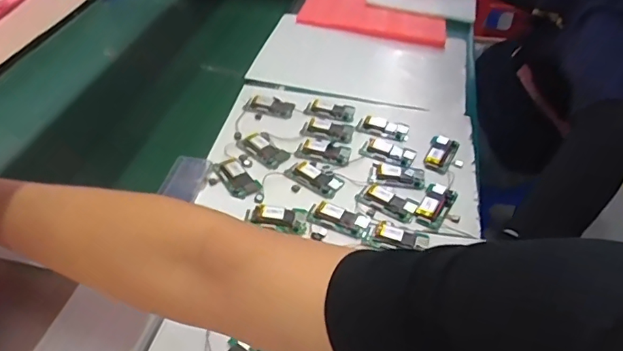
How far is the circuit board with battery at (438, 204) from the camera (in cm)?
62.0
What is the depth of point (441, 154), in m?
0.69
